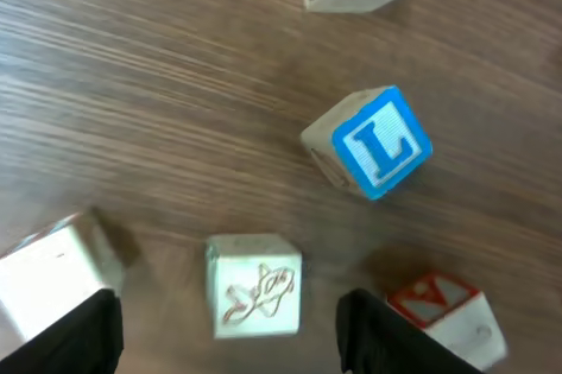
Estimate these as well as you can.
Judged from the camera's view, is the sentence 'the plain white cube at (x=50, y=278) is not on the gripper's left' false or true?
false
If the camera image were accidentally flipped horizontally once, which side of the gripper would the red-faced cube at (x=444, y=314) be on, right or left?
left
